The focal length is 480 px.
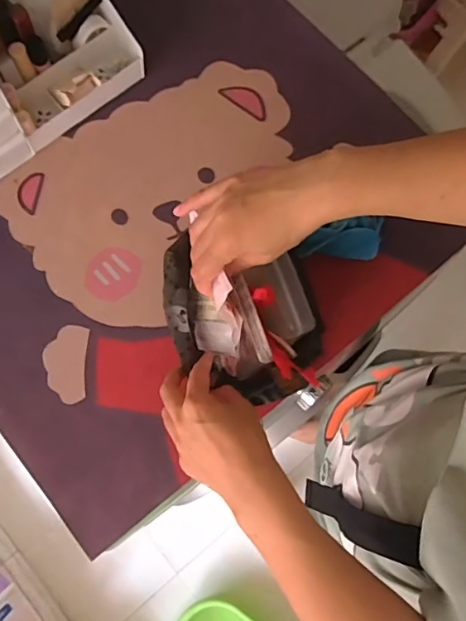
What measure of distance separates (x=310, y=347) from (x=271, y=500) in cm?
15.4

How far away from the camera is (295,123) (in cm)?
56.7

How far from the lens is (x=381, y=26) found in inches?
41.96

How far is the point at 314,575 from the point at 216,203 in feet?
0.906

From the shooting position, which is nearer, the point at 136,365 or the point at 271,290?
the point at 271,290

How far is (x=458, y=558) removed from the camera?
0.277 metres

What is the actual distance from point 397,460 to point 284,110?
0.398 metres

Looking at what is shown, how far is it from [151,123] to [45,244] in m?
0.188

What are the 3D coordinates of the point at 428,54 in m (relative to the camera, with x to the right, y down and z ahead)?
(0.521, -0.695, 1.392)

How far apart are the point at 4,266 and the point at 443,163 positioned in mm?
427

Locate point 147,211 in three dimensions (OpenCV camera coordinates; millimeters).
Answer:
(-98, -111, 536)

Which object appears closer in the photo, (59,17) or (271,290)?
(271,290)

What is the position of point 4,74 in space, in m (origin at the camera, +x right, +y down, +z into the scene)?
(-0.245, -0.253, 0.497)

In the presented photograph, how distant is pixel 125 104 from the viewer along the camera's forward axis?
0.561m

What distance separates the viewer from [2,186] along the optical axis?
524mm

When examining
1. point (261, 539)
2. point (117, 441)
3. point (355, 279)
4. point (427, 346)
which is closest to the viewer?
point (261, 539)

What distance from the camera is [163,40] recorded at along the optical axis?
56.8 cm

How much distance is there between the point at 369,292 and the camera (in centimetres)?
54.7

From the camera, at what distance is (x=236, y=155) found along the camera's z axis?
56.1 centimetres

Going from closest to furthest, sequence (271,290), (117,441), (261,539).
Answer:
1. (261,539)
2. (271,290)
3. (117,441)

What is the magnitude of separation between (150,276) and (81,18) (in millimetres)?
297

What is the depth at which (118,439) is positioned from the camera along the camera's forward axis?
47.8 cm
